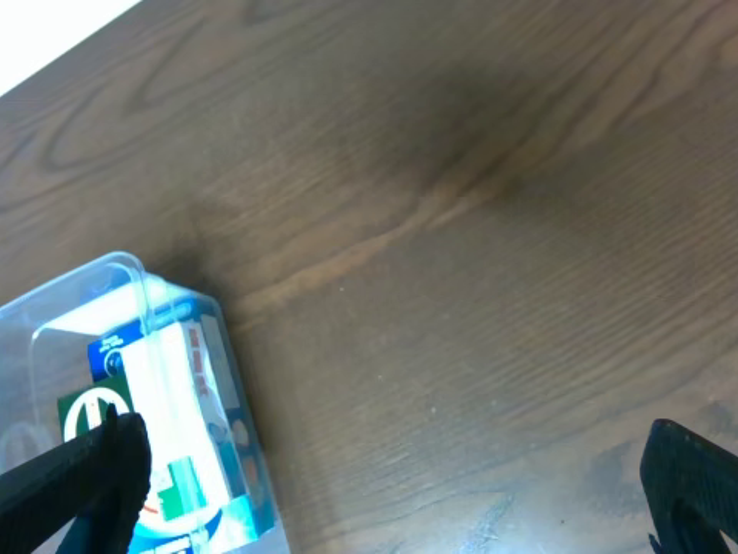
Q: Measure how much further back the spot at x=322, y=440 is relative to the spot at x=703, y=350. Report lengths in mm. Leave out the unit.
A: 63
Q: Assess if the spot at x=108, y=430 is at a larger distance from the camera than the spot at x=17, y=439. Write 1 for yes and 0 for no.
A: 0
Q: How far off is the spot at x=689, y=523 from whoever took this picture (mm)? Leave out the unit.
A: 79
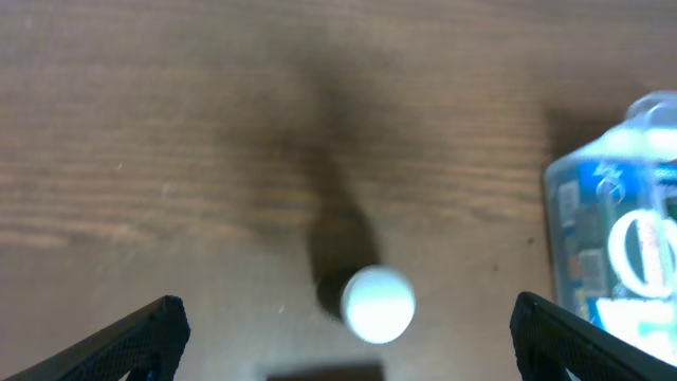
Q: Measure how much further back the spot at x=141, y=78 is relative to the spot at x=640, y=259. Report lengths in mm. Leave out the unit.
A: 48
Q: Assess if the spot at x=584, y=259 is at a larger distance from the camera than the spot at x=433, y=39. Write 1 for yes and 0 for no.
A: 0
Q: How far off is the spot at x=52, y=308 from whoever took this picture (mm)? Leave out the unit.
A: 232
